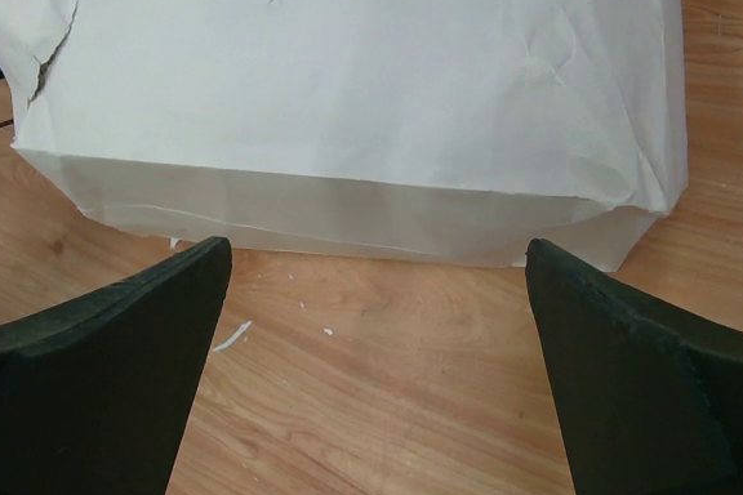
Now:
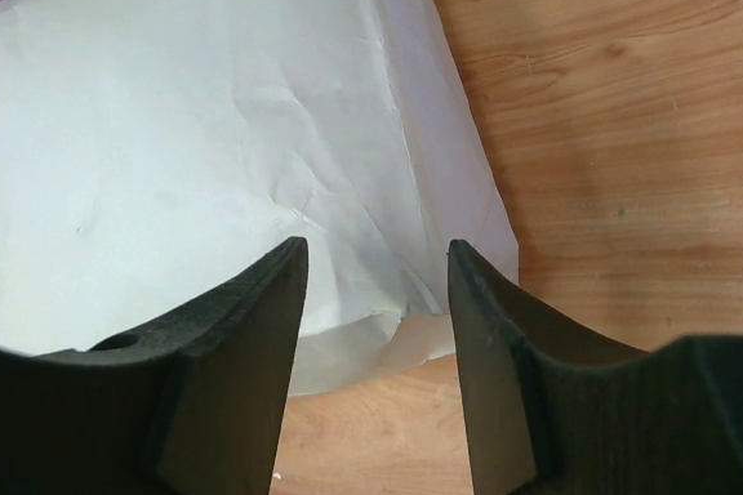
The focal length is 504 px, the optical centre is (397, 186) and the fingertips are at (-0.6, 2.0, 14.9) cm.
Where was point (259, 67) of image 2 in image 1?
out of view
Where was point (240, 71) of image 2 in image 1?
out of view
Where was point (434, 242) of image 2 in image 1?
[669, 144]
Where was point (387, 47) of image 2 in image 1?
out of view
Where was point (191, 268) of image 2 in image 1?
[409, 85]
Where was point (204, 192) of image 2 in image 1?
[449, 14]
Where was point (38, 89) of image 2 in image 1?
out of view
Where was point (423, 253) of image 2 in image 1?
[660, 150]
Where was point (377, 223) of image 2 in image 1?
[626, 106]
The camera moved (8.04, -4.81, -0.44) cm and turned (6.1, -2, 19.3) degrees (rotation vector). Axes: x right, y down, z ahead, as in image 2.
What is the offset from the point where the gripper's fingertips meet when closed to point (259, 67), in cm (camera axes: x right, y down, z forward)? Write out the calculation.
Same point in image 1: out of view, so can't triangulate
Depth ≈ 20.0 cm
Right of the camera = (x - centre x) * depth / focal length = (259 - 397) * 20.0 / 504 = -5.5 cm
Down from the camera = (y - centre y) * depth / focal length = (67 - 186) * 20.0 / 504 = -4.7 cm
From the fingertips = (right, down, depth) - fingertips = (-5.5, -4.7, 20.0) - (-0.6, 2.0, 14.9) = (-4.9, -6.7, 5.1) cm
If I closed now, would that point be between the fingertips? no
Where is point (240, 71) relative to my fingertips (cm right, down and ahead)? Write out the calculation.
Same point in image 1: out of view, so can't triangulate
Depth ≈ 20.1 cm
Right of the camera = (x - centre x) * depth / focal length = (240 - 397) * 20.1 / 504 = -6.3 cm
Down from the camera = (y - centre y) * depth / focal length = (71 - 186) * 20.1 / 504 = -4.6 cm
From the fingertips = (right, down, depth) - fingertips = (-6.3, -4.6, 20.1) - (-0.6, 2.0, 14.9) = (-5.7, -6.6, 5.2) cm
If I closed now, would that point be between the fingertips? no
